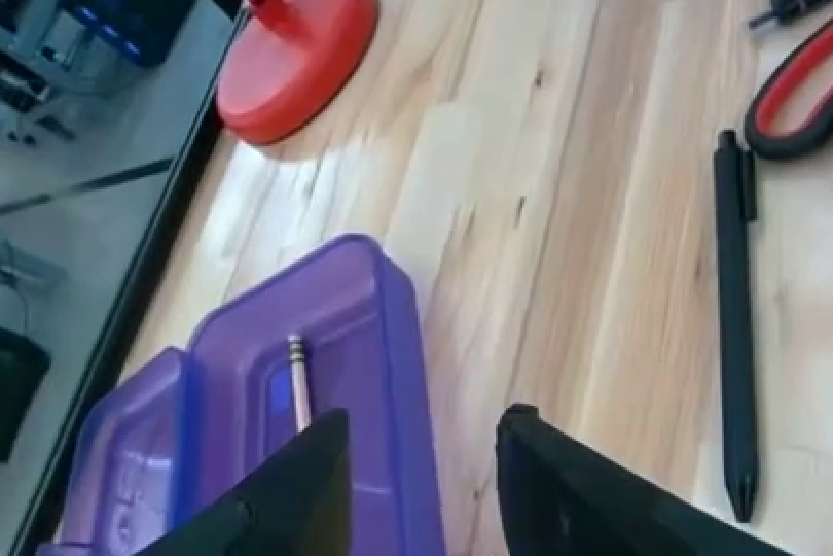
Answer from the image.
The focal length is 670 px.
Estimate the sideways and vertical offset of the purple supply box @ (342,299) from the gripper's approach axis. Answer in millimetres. The gripper should go 23 mm left and 51 mm down.
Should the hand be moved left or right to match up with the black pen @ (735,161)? The answer is right.
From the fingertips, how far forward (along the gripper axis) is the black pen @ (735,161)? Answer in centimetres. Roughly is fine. 15 cm.
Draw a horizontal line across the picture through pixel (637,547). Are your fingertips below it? No.
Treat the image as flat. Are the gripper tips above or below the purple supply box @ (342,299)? In the image, the gripper tips are below the purple supply box @ (342,299).
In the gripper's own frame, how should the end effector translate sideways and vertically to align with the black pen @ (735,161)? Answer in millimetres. The sideways and vertical offset from the gripper's axis to the black pen @ (735,161) is 126 mm right and 28 mm up.
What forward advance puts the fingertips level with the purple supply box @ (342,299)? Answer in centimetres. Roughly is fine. Roughly 23 cm.
